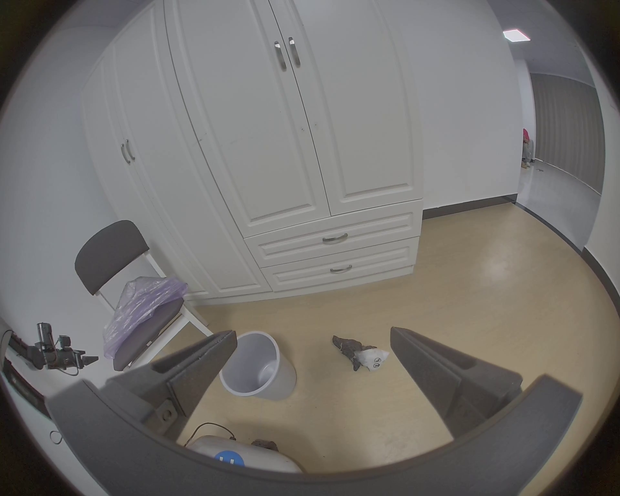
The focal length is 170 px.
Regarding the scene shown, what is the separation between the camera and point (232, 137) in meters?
0.485

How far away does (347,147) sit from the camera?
1.675 feet

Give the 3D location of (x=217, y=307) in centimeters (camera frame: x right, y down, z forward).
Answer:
(-64.2, 41.1, 103.2)

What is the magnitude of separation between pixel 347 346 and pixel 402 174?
67.0 centimetres

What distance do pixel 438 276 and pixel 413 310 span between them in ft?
0.904

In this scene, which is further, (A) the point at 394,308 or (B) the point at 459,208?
(B) the point at 459,208

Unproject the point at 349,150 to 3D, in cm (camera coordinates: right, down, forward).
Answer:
(13.6, -33.3, 51.7)

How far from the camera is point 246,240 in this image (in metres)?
0.730

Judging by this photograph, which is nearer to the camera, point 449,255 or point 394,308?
point 394,308

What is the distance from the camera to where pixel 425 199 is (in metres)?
1.136

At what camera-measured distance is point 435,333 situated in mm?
562

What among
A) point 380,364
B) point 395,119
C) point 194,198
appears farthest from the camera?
point 194,198

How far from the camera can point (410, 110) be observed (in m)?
0.417

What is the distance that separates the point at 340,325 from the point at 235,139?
0.878 metres

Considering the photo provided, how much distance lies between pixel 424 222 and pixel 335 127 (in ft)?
3.754

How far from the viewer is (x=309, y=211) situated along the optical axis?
2.139 ft

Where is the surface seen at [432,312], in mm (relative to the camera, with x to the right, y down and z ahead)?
(569, 297, 639)

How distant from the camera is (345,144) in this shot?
1.655 feet

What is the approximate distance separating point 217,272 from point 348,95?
3.265 feet

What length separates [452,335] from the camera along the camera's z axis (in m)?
0.525

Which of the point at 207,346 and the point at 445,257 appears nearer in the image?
the point at 207,346

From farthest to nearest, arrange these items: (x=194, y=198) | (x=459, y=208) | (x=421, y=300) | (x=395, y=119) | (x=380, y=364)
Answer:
(x=459, y=208) → (x=421, y=300) → (x=194, y=198) → (x=380, y=364) → (x=395, y=119)

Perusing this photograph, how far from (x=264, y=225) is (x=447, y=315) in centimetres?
91.3
